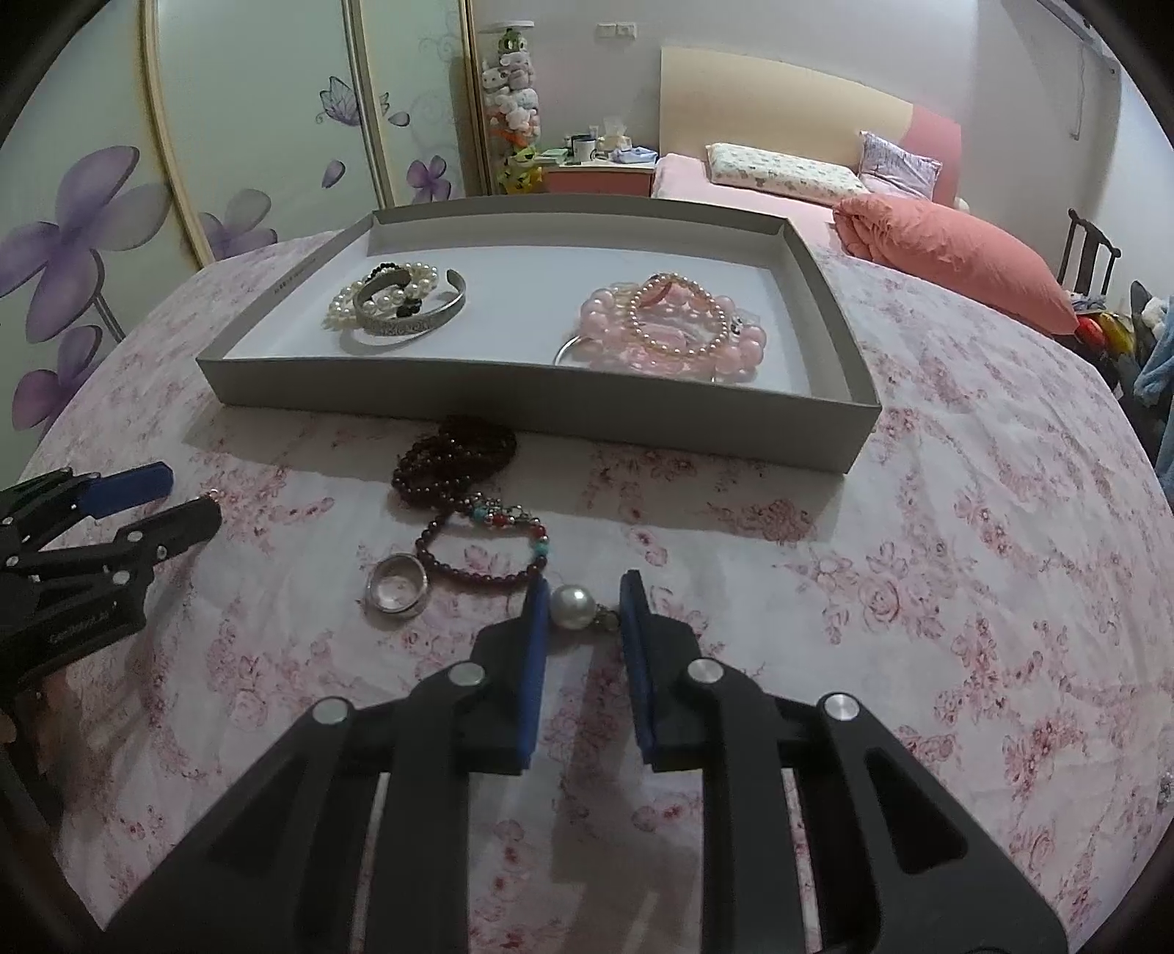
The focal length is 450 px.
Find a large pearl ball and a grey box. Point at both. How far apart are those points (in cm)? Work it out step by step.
Large pearl ball: at (572, 604), depth ≈ 11.9 cm
Grey box: at (808, 409), depth ≈ 13.3 cm
Difference across the image ≈ 9.5 cm
Depth difference = 13.3 - 11.9 = 1.4 cm
Distance = √(difference across the image² + depth difference²) = √(9.5² + 1.4²) = 9.6 cm
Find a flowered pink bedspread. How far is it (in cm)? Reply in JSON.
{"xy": [870, 564], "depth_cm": 13.1}
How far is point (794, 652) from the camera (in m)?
0.115
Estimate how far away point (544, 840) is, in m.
0.086
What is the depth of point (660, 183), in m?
1.392
